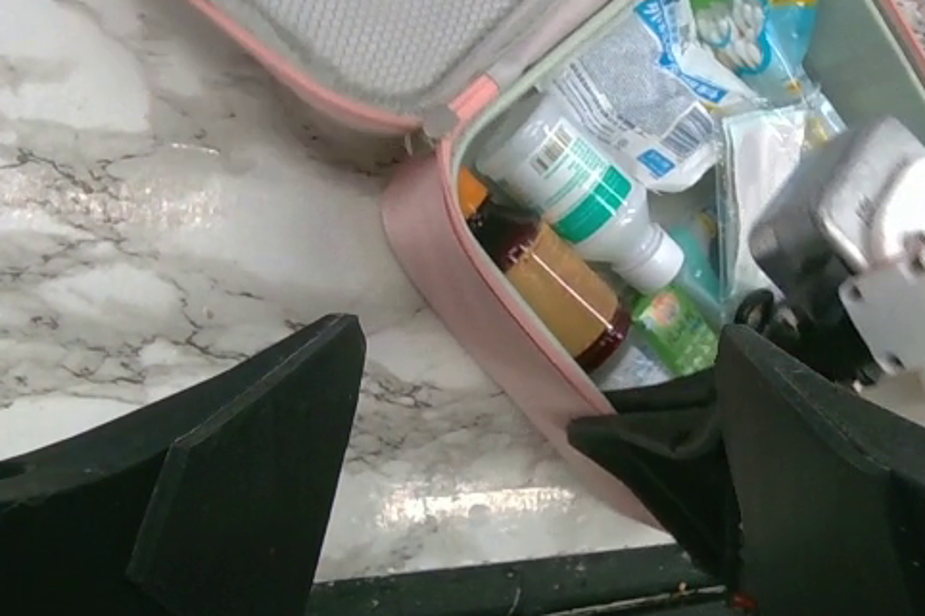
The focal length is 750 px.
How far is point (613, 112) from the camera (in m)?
0.340
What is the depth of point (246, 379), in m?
0.108
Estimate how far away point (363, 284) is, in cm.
31.9
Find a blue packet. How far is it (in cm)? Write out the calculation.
Pixel: (757, 8)
Edges: (697, 26), (814, 26)
Apparent size = 814 − 697 = 117 px
Physical size ≈ 6.1 cm
Distance from the camera = focal length × physical size ÷ apparent size = 750 × 6.1 ÷ 117 = 39.1 cm
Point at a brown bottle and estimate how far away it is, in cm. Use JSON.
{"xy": [547, 273], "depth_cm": 30.5}
